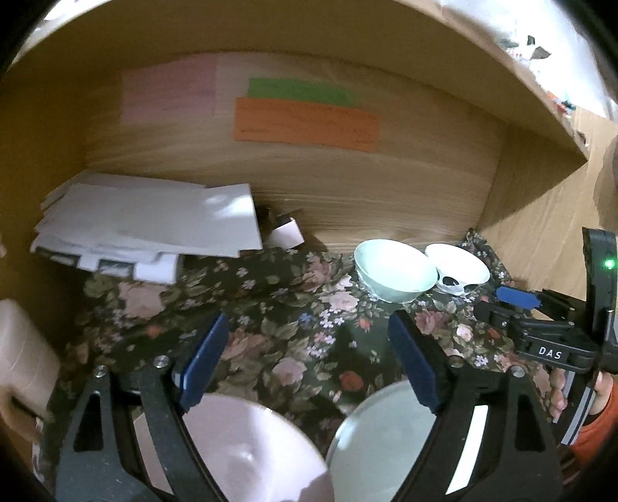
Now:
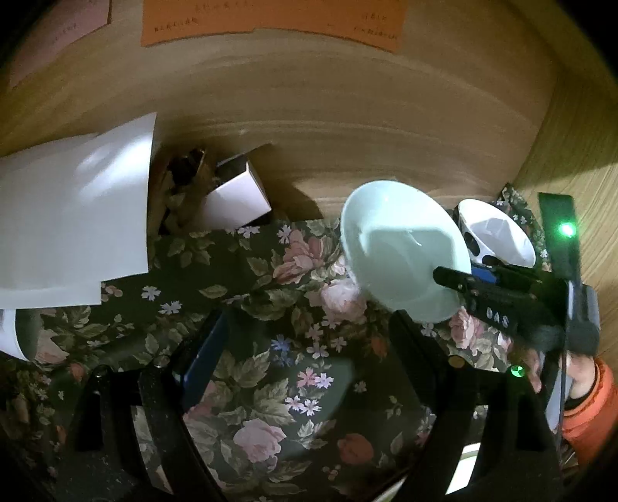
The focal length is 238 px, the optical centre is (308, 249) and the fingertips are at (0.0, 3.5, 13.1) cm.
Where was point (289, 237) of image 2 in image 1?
[312, 258]
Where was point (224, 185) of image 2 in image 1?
[281, 226]
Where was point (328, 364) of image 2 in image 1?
[333, 331]
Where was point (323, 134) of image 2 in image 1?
[333, 204]
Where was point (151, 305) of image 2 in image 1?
[240, 280]
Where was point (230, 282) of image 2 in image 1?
[281, 275]
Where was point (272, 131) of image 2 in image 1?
[304, 201]
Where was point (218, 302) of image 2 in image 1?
[268, 291]
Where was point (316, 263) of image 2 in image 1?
[326, 278]
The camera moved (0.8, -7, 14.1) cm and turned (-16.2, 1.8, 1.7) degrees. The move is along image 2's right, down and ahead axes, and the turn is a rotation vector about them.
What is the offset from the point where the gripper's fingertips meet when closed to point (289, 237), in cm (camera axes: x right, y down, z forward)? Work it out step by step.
Same point in image 1: (312, 258)
Lens distortion: small
With the camera's turn undone = (312, 258) rotated by (16.2, -1.8, -1.7) degrees = (304, 189)
Disparity in y = 189 - 237 = -48 px
Pixels from centre = 189 - 249 = -60 px
Depth = (focal length * move down - pixels from centre * move ahead) / disparity = (238 * (-7) - (-60) * 14.1) / (-48) = (-1666 - (-846)) / (-48) = -820 / (-48) = 17.1 cm
Right of the camera = (x - centre x) * depth / focal length = (289 - 308) * 17.1 / 238 = -1.4 cm
Down from the camera = (y - centre y) * depth / focal length = (237 - 249) * 17.1 / 238 = -0.9 cm
Offset = (right, down, depth) - fingertips = (-1.4, -0.9, 17.1) - (0.0, 3.5, 13.1) = (-1.4, -4.4, 4.0) cm
Is that point where the fingertips would close? no
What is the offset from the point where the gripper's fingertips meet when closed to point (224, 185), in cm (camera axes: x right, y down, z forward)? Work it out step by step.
Same point in image 1: (281, 226)
Lens distortion: too large to triangulate
Depth ~ 14.0 cm
Right of the camera ~ -5.4 cm
Down from the camera ~ -4.0 cm
Offset = (right, down, depth) - fingertips = (-5.4, -4.0, 14.0) - (0.0, 3.5, 13.1) = (-5.4, -7.5, 0.9) cm
Is that point where the fingertips would close? no
